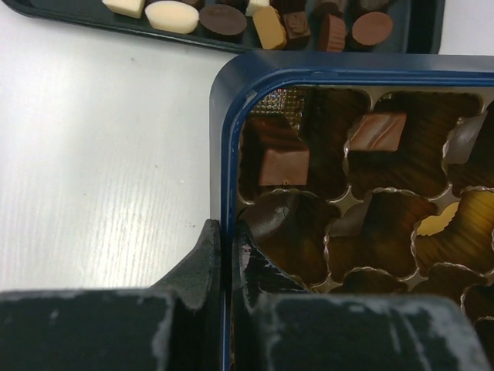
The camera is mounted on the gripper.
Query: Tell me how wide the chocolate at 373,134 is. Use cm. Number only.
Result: 1.7
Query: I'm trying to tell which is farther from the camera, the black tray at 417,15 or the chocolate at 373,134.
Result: black tray
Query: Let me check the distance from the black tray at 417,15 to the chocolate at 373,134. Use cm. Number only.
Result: 19.7
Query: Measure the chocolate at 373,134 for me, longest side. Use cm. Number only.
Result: 2.4
